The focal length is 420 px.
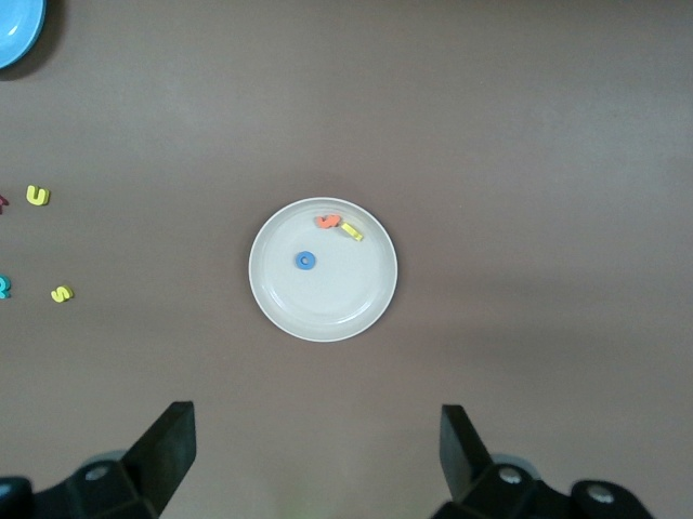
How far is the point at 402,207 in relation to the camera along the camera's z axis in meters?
0.567

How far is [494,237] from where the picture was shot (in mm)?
573

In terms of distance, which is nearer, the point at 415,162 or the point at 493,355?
the point at 415,162

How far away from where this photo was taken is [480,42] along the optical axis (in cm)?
52.6

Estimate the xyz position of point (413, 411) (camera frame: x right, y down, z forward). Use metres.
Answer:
(0.096, 0.225, 0.626)

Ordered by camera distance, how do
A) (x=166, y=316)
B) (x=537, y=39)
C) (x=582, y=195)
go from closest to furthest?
(x=537, y=39)
(x=582, y=195)
(x=166, y=316)

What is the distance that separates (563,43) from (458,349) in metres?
0.427

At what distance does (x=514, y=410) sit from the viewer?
0.622 m

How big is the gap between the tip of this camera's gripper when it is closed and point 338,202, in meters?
0.407

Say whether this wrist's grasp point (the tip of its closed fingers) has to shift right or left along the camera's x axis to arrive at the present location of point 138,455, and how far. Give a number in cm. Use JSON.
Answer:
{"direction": "left", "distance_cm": 4.7}

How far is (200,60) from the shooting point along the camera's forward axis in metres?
0.535

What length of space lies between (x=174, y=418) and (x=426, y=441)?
1.891 ft

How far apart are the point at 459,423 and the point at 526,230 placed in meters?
0.496

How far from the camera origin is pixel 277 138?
0.553 metres

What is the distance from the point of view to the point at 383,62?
0.532 meters

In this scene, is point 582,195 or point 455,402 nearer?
point 582,195

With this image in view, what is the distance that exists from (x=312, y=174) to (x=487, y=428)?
0.456 meters

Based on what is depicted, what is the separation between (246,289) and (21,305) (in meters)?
0.333

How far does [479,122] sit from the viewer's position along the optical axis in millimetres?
545

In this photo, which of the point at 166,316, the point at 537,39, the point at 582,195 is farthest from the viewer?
the point at 166,316

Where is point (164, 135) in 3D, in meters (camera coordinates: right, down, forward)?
(-0.246, -0.167, 0.554)

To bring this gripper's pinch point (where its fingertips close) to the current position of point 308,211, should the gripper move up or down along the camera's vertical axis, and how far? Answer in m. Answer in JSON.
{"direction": "up", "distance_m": 0.126}

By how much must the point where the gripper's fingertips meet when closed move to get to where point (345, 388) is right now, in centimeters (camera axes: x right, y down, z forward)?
(0.6, 13.0, 45.7)

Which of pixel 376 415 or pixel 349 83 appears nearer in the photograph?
pixel 349 83

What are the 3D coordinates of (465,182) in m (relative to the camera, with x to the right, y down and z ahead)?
(0.155, -0.106, 0.559)

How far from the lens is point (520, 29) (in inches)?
20.56

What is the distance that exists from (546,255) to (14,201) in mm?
740
